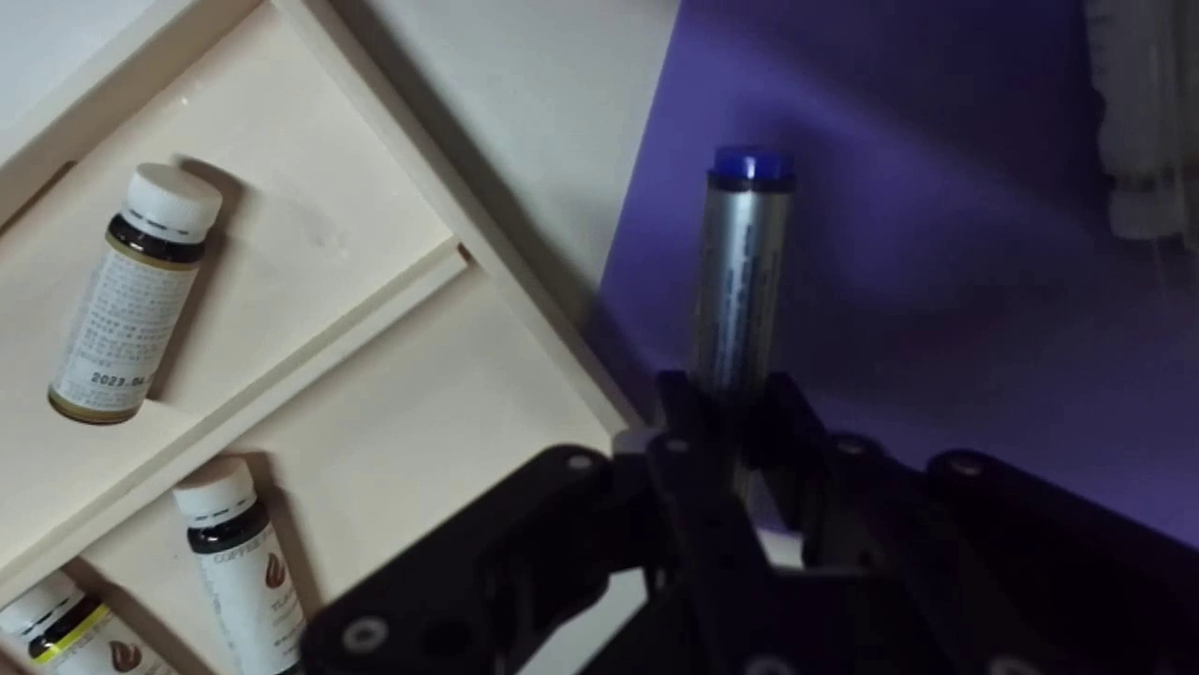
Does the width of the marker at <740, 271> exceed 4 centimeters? No.
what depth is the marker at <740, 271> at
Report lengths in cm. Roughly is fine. 15
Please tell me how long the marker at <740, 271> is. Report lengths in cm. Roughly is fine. 6
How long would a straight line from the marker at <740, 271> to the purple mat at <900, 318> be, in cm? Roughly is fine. 10
